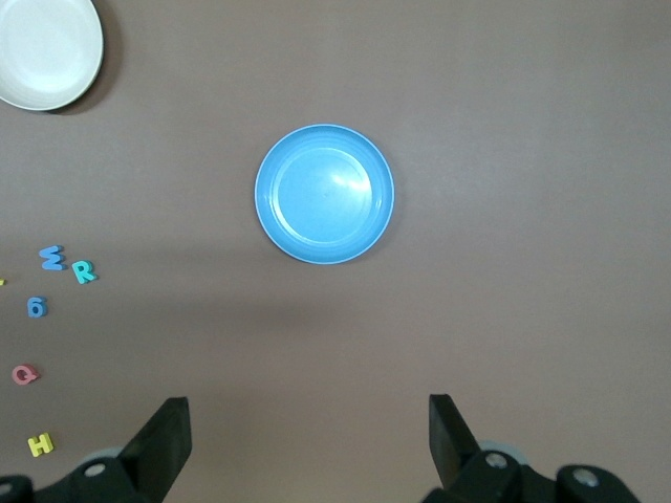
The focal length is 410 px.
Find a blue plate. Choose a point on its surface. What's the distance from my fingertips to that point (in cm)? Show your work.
Where the fingertips would meet: pixel (311, 400), depth ≈ 16.4 cm
Blue plate: pixel (325, 182), depth ≈ 59.1 cm
Forward = object depth − fingertip depth = 59.1 − 16.4 = 42.7 cm
Right of the fingertips ≈ -0.7 cm
Down from the fingertips ≈ -16.2 cm
Straight-line distance = √(forward² + right² + down²) = √(42.7² + (-0.7)² + (-16.2)²) = 45.7 cm
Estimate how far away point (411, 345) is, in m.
0.62
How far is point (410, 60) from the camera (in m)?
0.57
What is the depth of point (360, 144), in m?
0.57
